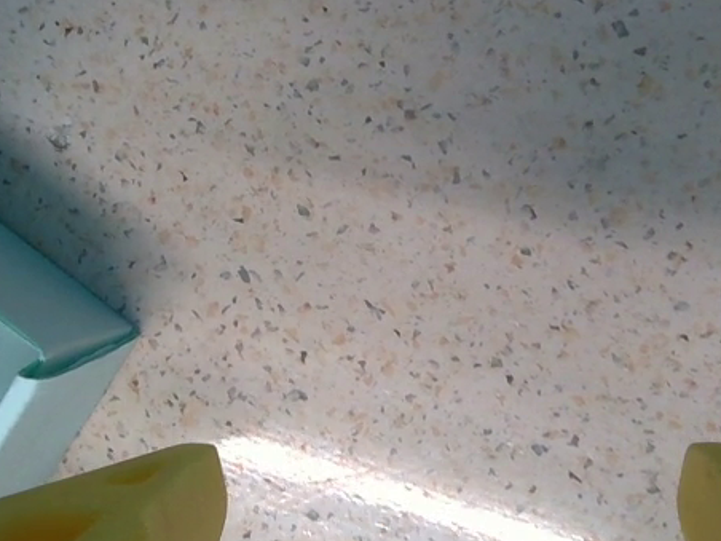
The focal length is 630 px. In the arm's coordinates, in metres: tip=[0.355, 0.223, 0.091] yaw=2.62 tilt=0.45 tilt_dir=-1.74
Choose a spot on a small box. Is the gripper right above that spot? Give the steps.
Small box: at (0, 436)
Going straight down, the gripper lands at: (496, 356)
Offset right in the image ≈ -0.119 m
Offset up in the image ≈ -0.014 m
Image right, in the arm's axes = (cos(yaw), sin(yaw)) = (cos(2.62), sin(2.62)) = (-0.867, 0.498)
Image up, in the arm's axes = (-sin(yaw), cos(yaw)) = (-0.498, -0.867)
Move = offset right × image right + offset up × image up = -0.119 × (-0.867, 0.498) + (-0.014) × (-0.498, -0.867) = (0.110, -0.047) m
New position = tip + move = (0.355, 0.223) + (0.110, -0.047) = (0.465, 0.176) m
Distance to move = √(0.110² + (-0.047)²) = 0.120 m
Lined up (within 0.02 m)? 0.120 ≥ 0.02, so no
